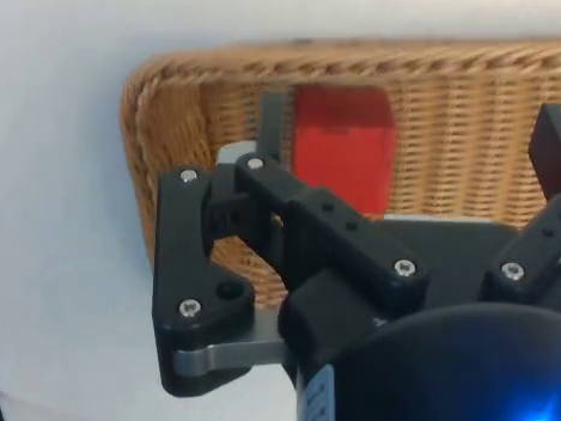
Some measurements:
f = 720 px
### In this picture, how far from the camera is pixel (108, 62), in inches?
16.0 in

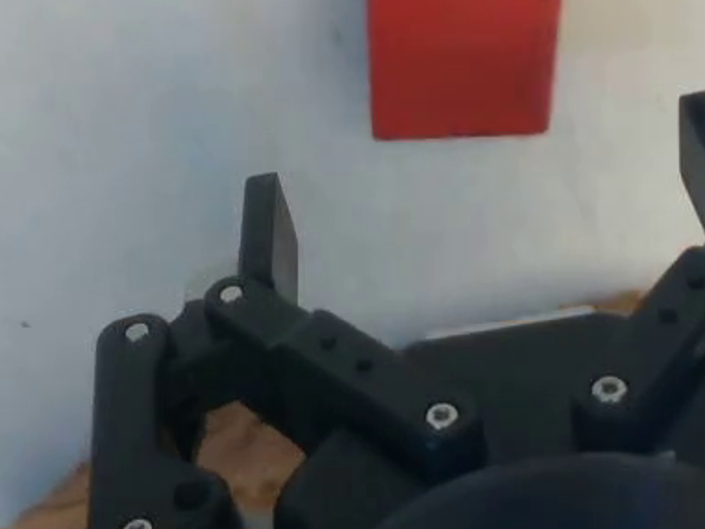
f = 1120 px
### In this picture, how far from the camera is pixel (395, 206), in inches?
15.2 in

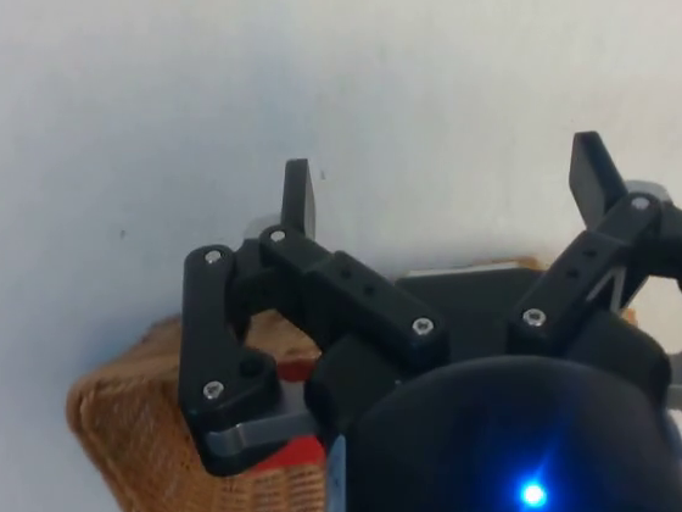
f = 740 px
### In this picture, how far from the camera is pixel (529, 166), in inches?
15.3 in

